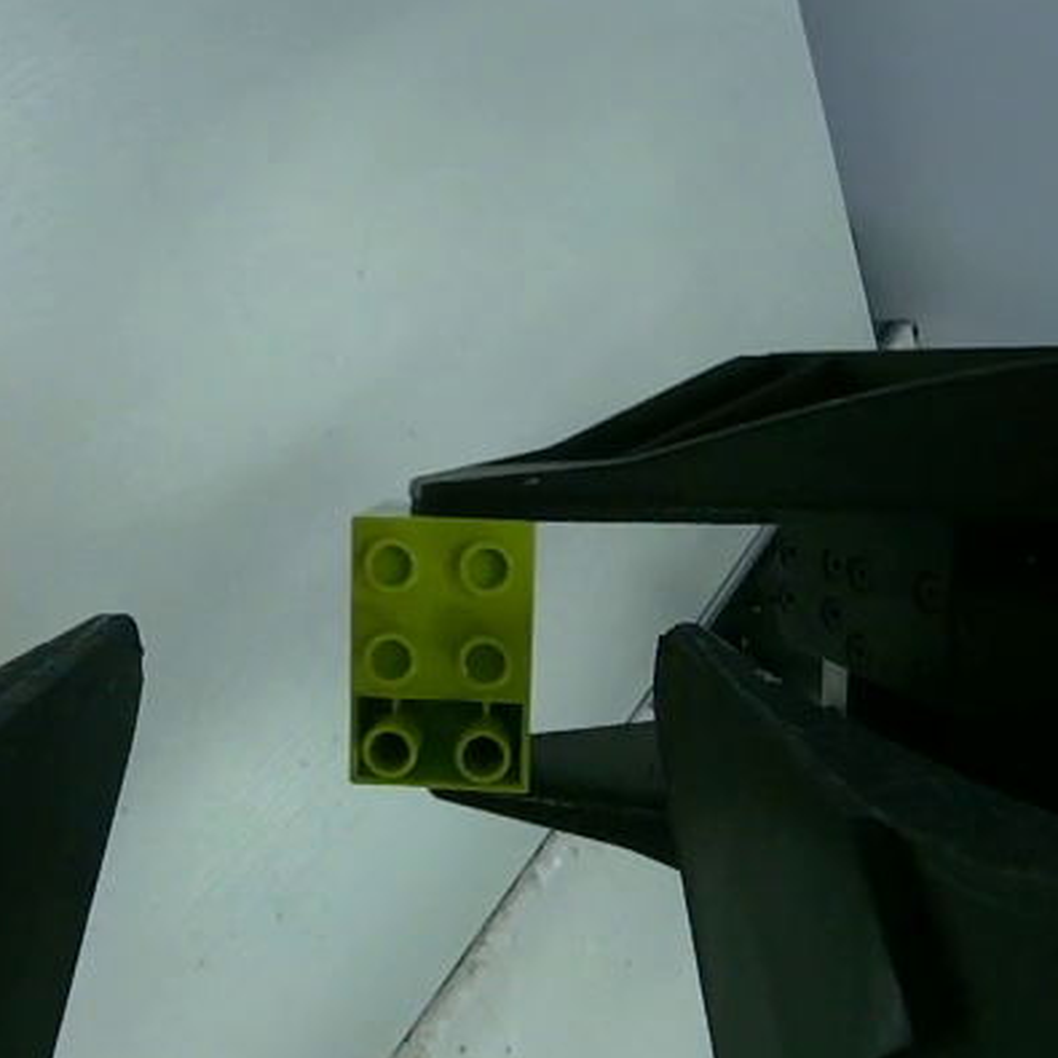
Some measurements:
Query: How far should the jaws open to grab the green brick at 443,587? Give it in centimeters. Leave out the unit.
Result: 3.0
Query: Please tell me how long the green brick at 443,587 is. Give it in centimeters. Leave out the unit.
Result: 4.6
Query: What's the depth to the green brick at 443,587? Give it in centimeters. Leave out the unit.
Result: 17.5
